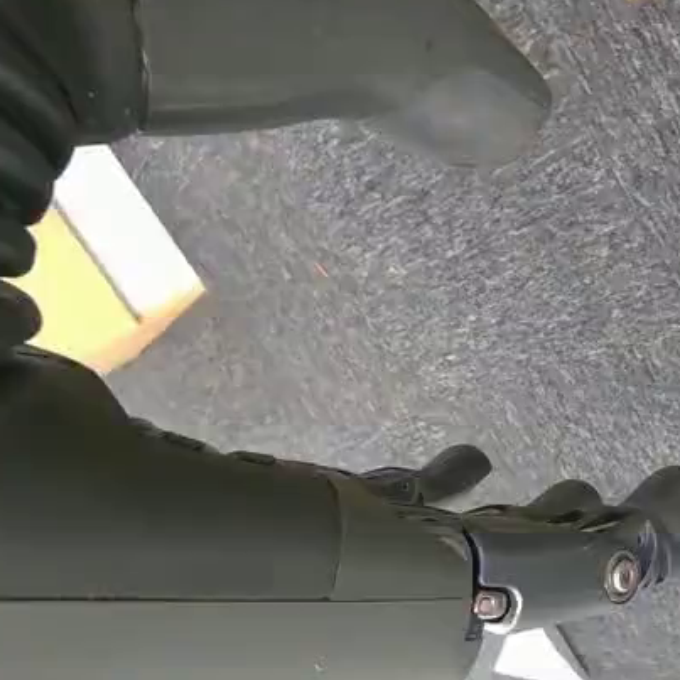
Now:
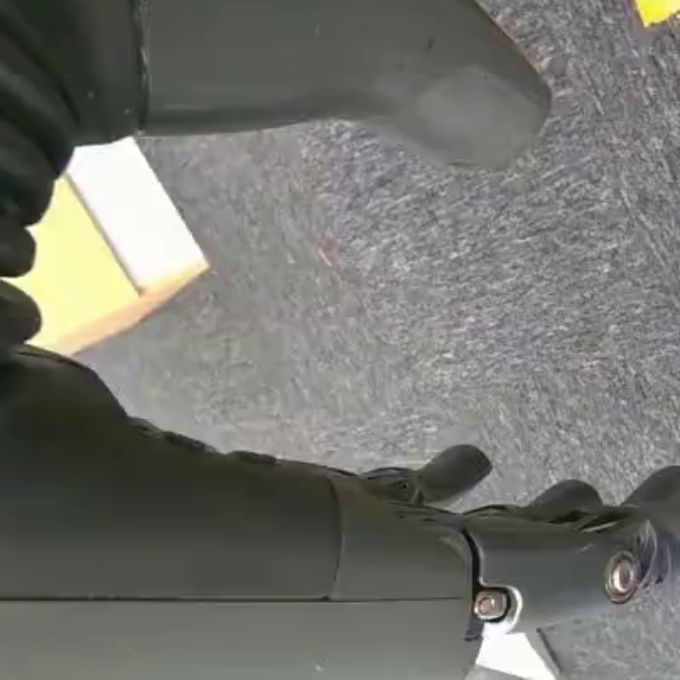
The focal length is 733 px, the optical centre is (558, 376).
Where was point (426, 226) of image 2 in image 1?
[419, 227]
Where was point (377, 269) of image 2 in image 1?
[373, 275]
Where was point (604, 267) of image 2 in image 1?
[603, 251]
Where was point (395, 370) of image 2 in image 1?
[398, 378]
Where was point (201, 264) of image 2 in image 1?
[198, 288]
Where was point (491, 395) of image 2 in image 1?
[498, 394]
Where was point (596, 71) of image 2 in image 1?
[580, 50]
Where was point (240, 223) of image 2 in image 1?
[233, 242]
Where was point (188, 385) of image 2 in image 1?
[192, 413]
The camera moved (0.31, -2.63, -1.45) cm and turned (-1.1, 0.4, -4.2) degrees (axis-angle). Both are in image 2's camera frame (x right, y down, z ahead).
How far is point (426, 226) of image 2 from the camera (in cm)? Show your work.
Same point in image 1: (419, 227)
Lens distortion: small
Without the rotation = (419, 227) rotated by (1.1, -0.4, 4.2) degrees = (425, 202)
Disparity in y = 202 - 226 = -24 px
Pixels from centre = 202 - 376 = -174 px
Depth = (focal length · move down - pixels from centre · move ahead) / disparity = (733 · (-2.63) - (-174) · (-1.45)) / (-24) = (-1927.79 - 252.3) / (-24) = -2180.09 / (-24) = 90.8 cm
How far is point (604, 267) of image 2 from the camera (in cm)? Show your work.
Same point in image 1: (603, 251)
Lens distortion: small
Without the rotation = (603, 251) rotated by (1.1, -0.4, 4.2) degrees = (608, 240)
Disparity in y = 240 - 267 = -27 px
Pixels from centre = 240 - 376 = -136 px
Depth = (focal length · move down - pixels from centre · move ahead) / disparity = (733 · (-2.63) - (-136) · (-1.45)) / (-27) = (-1927.79 - 197.2) / (-27) = -2124.99 / (-27) = 78.7 cm
